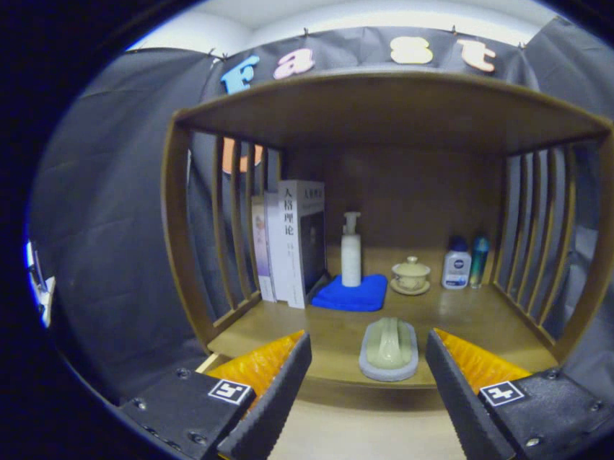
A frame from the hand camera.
Identify whichever of the wooden countertop seen at (483, 320) and the saucer seen at (410, 293) lies farther from the camera. -> saucer
Figure out whether the white pump bottle seen at (351, 251) or the spot at pixel (534, 381) is nearer the camera. -> spot at pixel (534, 381)
From where this photo was taken, how far away is the blue cloth seen at (352, 293)? Answer in inches. Leave out the unit. -> 18.0
Find the distance between the spot at pixel (515, 302) and the camera. Answer in inches. Leave out the unit. -> 11.7
Please tell me the depth of the spot at pixel (268, 226) as seen from the camera. Answer in inches. Leave out the unit. -> 17.0
Which of the two, the spot at pixel (258, 251) or the spot at pixel (205, 342), is further from the camera? -> spot at pixel (258, 251)
Report the depth value at the spot at pixel (315, 412). Answer in inches. Leave out the unit. -> 10.4
Along the viewing direction, how far away is the spot at pixel (508, 228)? Answer in inches. Leave out the unit. -> 14.7
